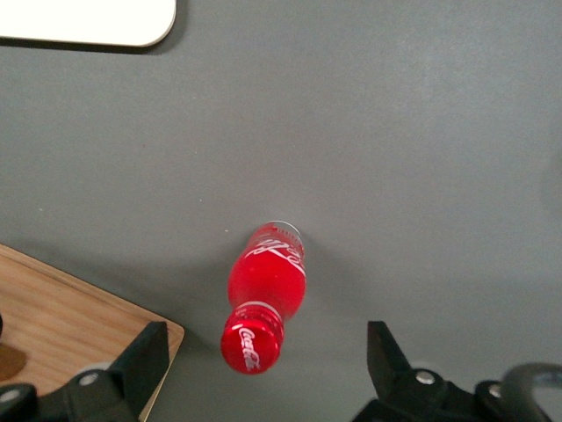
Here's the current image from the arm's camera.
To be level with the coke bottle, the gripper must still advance 5.6 cm.
